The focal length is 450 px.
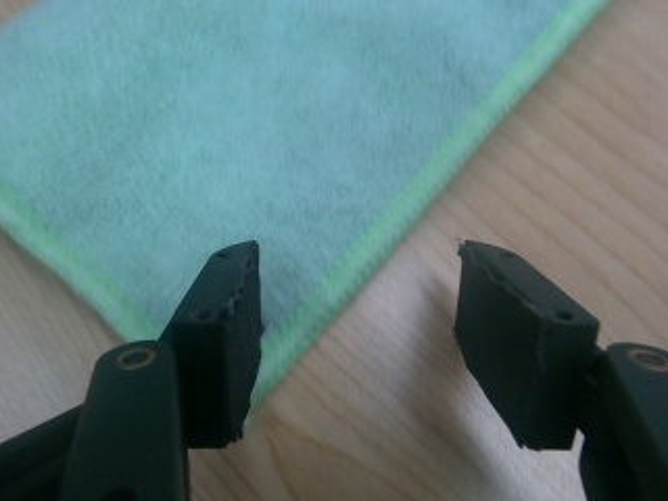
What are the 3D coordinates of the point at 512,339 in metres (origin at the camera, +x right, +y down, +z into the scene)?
(0.030, 0.015, 0.076)

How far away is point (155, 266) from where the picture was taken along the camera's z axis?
10.1 cm

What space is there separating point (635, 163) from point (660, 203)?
13 mm

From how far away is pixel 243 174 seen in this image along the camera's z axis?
11.3 cm

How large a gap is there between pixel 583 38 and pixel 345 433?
14.3cm

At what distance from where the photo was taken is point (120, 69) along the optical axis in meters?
0.126

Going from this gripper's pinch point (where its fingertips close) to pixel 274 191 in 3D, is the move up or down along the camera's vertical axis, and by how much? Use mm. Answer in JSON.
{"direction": "up", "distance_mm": 23}

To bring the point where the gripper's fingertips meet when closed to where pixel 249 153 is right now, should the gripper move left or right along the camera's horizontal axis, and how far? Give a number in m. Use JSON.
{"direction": "left", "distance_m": 0.027}

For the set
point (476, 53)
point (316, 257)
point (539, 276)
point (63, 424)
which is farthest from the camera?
point (476, 53)

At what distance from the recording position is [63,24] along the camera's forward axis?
0.134 m

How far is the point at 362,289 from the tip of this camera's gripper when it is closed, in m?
0.006

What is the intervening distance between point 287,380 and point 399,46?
98 mm

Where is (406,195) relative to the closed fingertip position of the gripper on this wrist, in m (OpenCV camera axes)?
(0.013, -0.023, 0.004)

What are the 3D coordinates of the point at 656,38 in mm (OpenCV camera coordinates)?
(104, -69, 149)

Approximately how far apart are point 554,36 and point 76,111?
5.69 inches

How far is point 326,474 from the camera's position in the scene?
10.2 cm

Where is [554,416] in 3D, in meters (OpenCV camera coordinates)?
(0.034, 0.026, 0.072)

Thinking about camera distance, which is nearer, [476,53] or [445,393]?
[445,393]

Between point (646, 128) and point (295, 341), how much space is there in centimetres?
12.1

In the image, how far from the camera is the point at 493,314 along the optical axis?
0.082 meters

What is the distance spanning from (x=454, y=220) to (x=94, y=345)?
0.098 meters

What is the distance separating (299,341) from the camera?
0.111 meters

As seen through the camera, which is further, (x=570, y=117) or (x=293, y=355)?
(x=570, y=117)

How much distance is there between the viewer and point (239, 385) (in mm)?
74

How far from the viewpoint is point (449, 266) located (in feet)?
0.395

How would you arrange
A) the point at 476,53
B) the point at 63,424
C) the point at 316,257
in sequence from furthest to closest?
the point at 476,53 → the point at 316,257 → the point at 63,424
